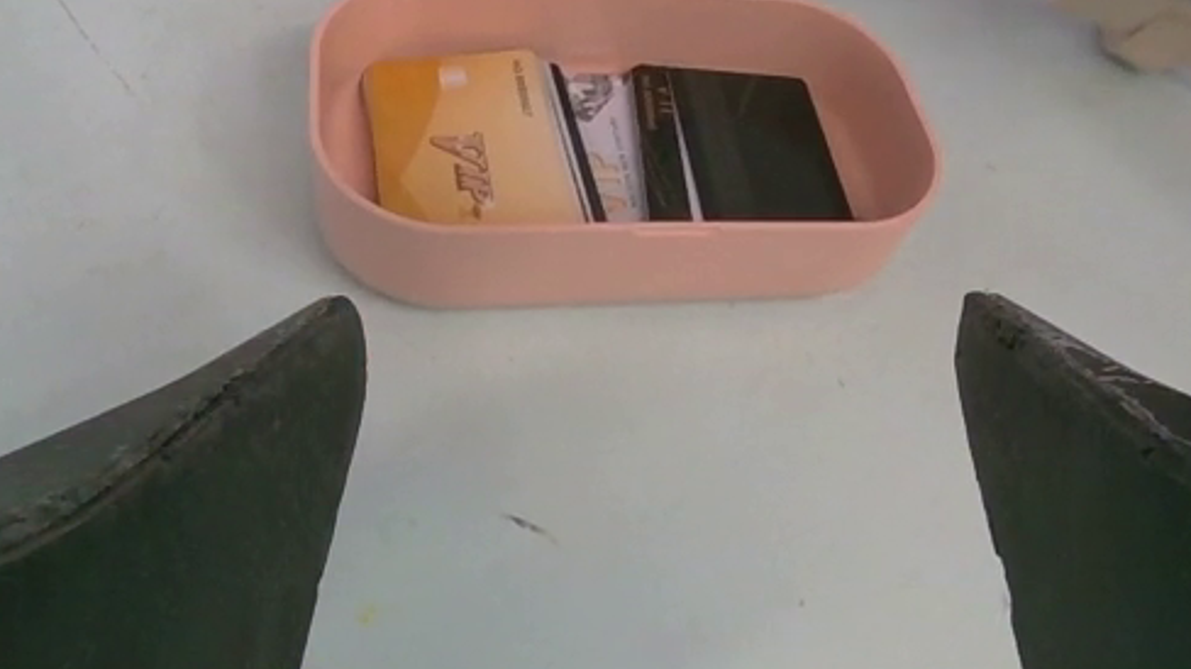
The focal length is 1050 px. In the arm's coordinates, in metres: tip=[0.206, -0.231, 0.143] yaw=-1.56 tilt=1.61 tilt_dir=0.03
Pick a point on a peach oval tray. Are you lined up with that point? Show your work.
Peach oval tray: pixel (418, 15)
Where the gripper would land, going straight down: (517, 647)
Error right in the image ≈ -0.055 m
Error up in the image ≈ 0.180 m
Image right, in the arm's axes = (cos(yaw), sin(yaw)) = (cos(-1.56), sin(-1.56)) = (0.011, -1.000)
Image up, in the arm's axes = (-sin(yaw), cos(yaw)) = (1.000, 0.011)
Move = error right * image right + error up * image up = -0.055 * (0.011, -1.000) + 0.180 * (1.000, 0.011) = (0.179, 0.057) m
Target = tip + move = (0.206, -0.231) + (0.179, 0.057) = (0.385, -0.174) m
Distance to move = sqrt(0.179^2 + 0.057^2) = 0.188 m
Lined up (within 0.02 m)? 0.188 >= 0.02, so no
